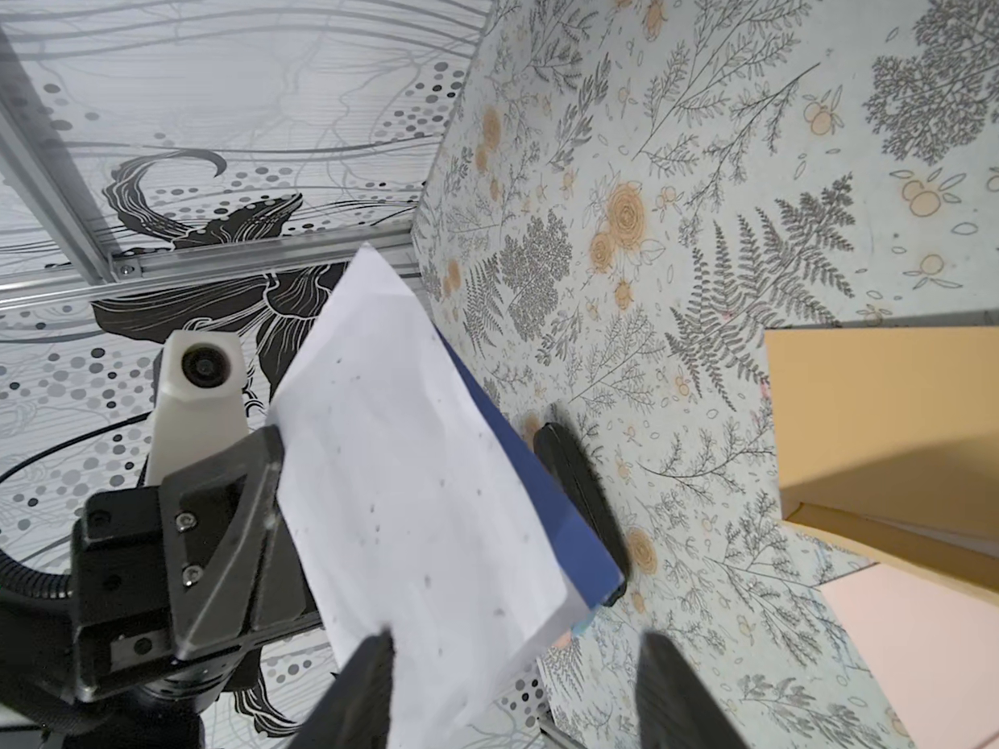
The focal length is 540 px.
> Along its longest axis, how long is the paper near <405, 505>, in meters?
approximately 0.121 m
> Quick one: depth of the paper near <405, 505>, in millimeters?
approximately 151 mm
